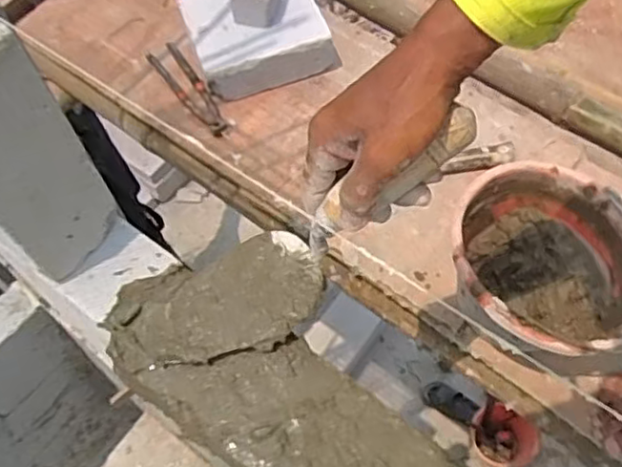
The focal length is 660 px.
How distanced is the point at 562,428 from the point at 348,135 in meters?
0.676

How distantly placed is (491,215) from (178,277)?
53.4 centimetres

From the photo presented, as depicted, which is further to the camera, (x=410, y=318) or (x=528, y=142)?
(x=528, y=142)

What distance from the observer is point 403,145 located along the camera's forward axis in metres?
0.368

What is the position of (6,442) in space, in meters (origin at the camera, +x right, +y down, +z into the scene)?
(-0.616, 0.423, 1.368)

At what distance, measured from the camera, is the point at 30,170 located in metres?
0.420

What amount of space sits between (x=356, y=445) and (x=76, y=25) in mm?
1078

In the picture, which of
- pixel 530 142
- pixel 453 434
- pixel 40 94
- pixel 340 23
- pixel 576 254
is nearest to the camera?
pixel 40 94

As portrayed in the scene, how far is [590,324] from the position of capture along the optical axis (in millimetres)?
811

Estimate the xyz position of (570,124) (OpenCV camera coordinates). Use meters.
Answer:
(0.442, -0.186, 1.107)

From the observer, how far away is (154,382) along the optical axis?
1.543ft

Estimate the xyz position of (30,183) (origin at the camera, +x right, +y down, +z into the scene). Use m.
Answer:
(-0.178, -0.031, 0.426)

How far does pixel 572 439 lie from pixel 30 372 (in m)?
0.997

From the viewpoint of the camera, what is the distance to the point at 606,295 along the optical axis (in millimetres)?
835

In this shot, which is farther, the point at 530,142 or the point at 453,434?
the point at 453,434

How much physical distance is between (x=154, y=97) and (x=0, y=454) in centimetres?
81.0

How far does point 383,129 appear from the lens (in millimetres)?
369

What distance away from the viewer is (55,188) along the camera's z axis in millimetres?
447

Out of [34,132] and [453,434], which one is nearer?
[34,132]

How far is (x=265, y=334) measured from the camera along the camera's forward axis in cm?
45.7

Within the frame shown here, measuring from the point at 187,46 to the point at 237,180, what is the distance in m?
0.316

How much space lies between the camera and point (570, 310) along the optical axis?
0.831m

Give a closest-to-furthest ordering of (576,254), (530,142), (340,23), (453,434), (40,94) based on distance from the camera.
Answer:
1. (40,94)
2. (576,254)
3. (530,142)
4. (340,23)
5. (453,434)
